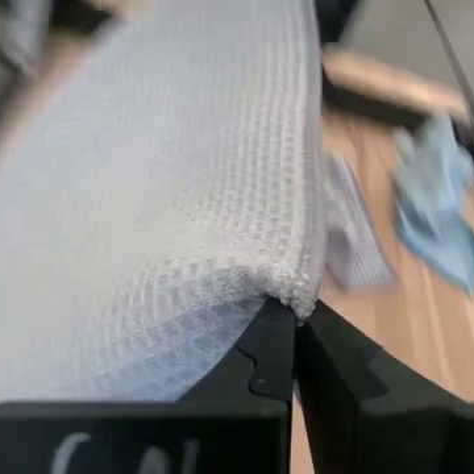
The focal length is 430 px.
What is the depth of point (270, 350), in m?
0.071
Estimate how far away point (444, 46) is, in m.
2.898
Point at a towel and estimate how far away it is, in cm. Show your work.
Location: (436, 171)
Endpoints: (395, 207), (462, 203)
Apparent size = √((462 − 395)² + (207 − 203)²) = 67 px
Actual size ≈ 9.0 cm
Distance from the camera = focal length × actual size ÷ apparent size = 430 × 9.0 ÷ 67 = 57.8 cm
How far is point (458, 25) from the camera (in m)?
3.234
